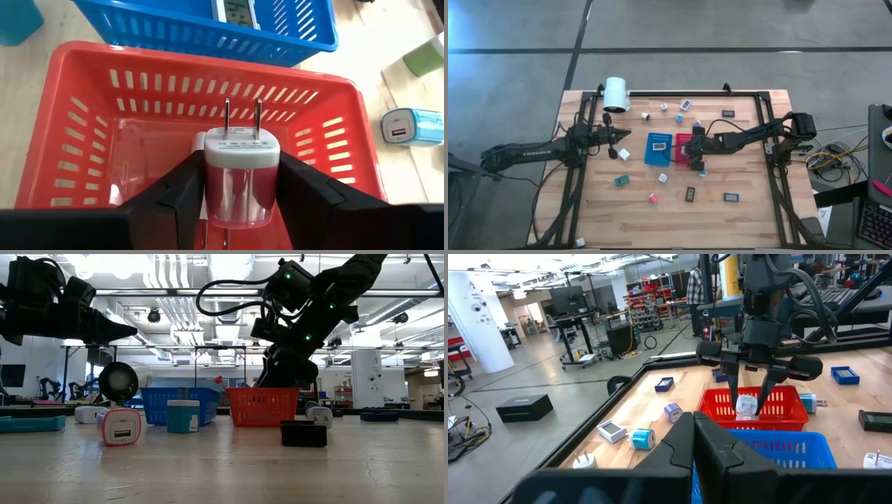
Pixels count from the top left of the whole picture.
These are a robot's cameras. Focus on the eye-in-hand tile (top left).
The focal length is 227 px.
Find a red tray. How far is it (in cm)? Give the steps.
Location: (91, 83)
Opposite edges: (35, 125), (368, 125)
Size in the image = 368 − 35 = 333 px
Real size ≈ 15.2 cm
Distance from the camera = focal length × real size / size in the image = 227 × 15.2 / 333 = 10.4 cm
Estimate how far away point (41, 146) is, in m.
0.079
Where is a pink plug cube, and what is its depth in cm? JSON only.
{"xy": [241, 176], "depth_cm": 8.5}
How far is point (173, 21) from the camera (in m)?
0.113
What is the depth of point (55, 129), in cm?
8.5
